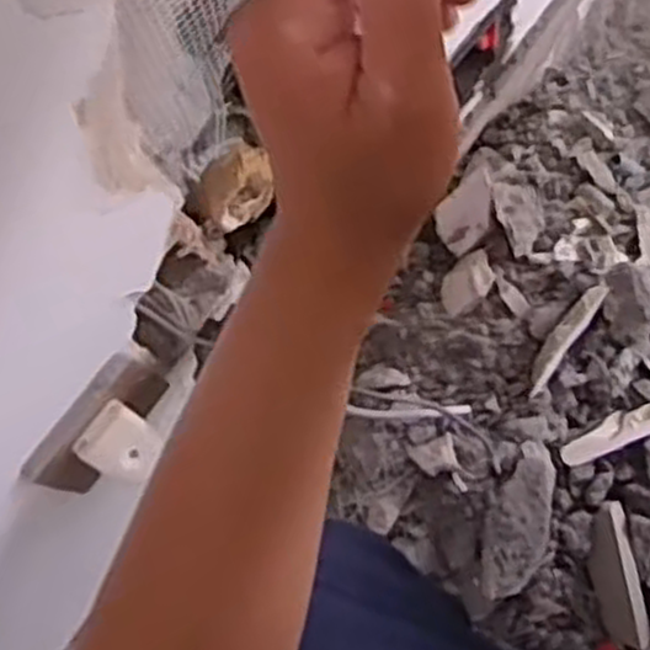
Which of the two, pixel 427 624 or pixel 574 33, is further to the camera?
pixel 574 33

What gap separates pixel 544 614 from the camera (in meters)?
0.852

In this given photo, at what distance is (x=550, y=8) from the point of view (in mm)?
917

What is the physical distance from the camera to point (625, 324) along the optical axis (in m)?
0.838

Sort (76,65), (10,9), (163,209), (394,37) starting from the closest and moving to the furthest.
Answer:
1. (394,37)
2. (10,9)
3. (76,65)
4. (163,209)

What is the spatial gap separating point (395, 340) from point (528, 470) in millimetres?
168

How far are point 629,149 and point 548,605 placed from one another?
440 mm

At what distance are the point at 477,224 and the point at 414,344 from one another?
0.127 meters

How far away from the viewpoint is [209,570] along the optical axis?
1.107ft

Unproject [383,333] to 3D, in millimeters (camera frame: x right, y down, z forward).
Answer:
(56, 7, 904)

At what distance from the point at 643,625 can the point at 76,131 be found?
0.677 meters

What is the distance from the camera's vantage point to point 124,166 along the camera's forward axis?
45.3cm

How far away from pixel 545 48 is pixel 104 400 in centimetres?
61.1

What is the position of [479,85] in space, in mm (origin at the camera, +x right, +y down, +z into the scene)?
(146, -227, 880)

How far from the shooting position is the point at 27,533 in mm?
622

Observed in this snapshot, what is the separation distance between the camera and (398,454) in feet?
2.720

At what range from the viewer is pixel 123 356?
571mm

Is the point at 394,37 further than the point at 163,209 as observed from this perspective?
No

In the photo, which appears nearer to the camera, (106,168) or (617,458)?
(106,168)

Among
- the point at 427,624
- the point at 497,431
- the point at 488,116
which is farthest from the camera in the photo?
the point at 488,116

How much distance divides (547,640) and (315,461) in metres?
0.582

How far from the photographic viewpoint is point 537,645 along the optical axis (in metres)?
0.856

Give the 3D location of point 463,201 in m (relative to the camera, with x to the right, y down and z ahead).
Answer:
(0.131, -0.118, 0.892)
